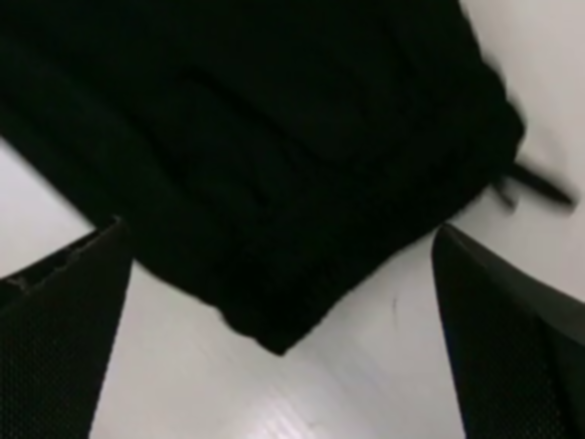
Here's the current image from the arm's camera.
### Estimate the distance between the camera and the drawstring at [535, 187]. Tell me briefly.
It's about 11.6 inches away.

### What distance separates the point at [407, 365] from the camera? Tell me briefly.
Maybe 12.2 inches.

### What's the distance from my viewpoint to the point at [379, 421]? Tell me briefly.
It's about 12.4 inches away.

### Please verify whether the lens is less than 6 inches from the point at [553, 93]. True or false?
False

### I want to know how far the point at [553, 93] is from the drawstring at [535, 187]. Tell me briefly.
They're about 1.8 inches apart.

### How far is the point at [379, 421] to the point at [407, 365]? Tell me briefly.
Approximately 1.3 inches.

